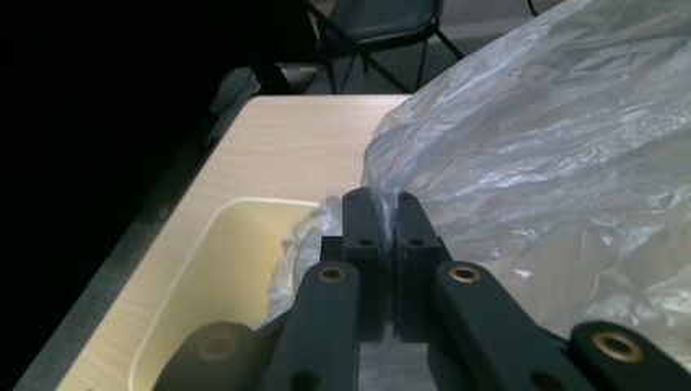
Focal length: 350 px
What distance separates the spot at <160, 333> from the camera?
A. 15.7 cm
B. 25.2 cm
B
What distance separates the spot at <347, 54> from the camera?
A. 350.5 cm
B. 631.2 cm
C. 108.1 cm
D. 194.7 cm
C
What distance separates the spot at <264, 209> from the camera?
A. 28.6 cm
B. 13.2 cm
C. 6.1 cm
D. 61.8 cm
A
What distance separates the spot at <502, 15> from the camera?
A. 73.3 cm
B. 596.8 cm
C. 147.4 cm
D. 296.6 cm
C
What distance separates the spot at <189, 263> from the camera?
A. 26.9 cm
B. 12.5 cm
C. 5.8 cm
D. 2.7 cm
A
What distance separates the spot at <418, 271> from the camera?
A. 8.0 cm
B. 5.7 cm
A
